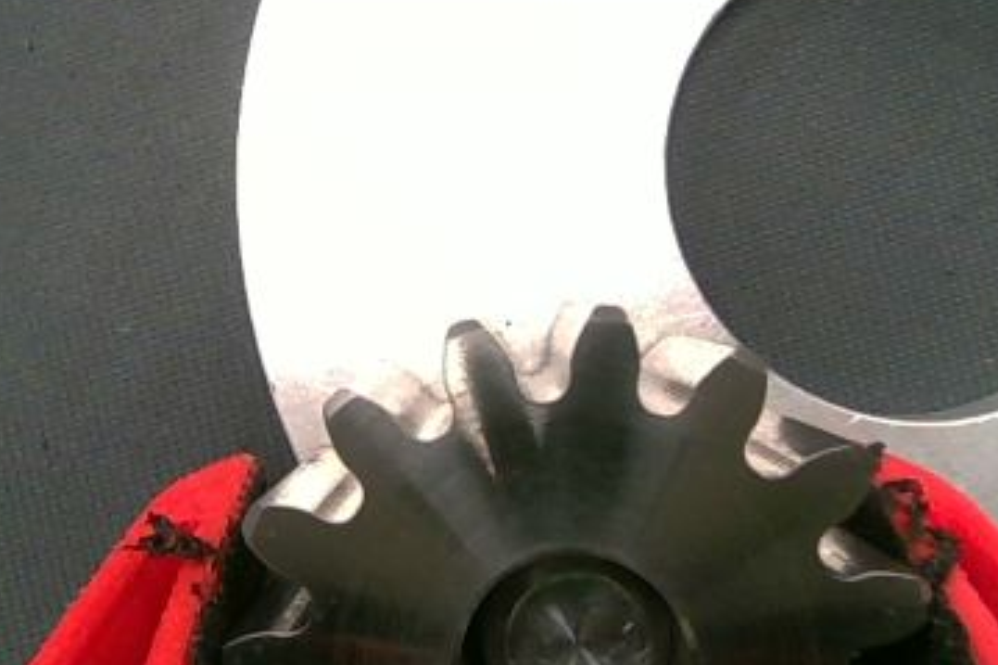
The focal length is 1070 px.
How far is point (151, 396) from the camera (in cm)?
11.0
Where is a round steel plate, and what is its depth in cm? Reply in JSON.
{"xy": [473, 143], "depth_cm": 10.9}
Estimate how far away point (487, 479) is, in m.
0.074
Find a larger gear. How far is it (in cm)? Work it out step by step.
Pixel: (585, 646)
Edges: (287, 599), (927, 599)
Size in pixels = 927 - 287 = 640 px
True size ≈ 4.5 cm
Distance = focal length × true size / size in pixels = 1070 × 4.5 / 640 = 7.5 cm
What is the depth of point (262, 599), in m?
0.083
